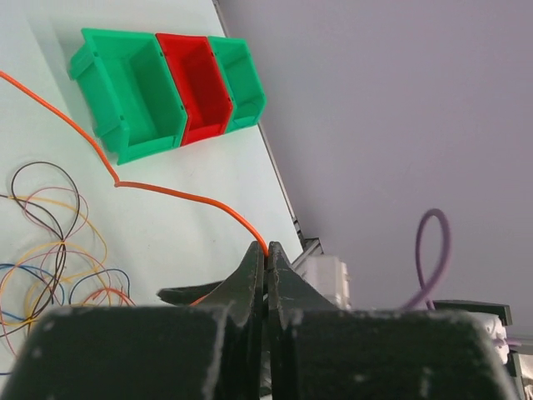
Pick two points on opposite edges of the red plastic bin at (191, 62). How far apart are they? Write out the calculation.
True size ≈ 18.1 cm
Opposite edges: (187, 36), (206, 138)
Size in the image = √((206 − 187)² + (138 − 36)²) = 104 px
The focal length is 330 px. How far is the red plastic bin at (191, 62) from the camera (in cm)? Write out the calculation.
Depth = focal length × true size ÷ size in the image = 330 × 18.1 ÷ 104 = 57.4 cm
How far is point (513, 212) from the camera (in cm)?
66.4
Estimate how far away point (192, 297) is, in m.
0.30
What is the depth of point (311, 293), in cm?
8.5
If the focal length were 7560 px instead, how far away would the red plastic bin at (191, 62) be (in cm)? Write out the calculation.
Depth = focal length × true size ÷ size in the image = 7560 × 18.1 ÷ 104 = 1315.7 cm
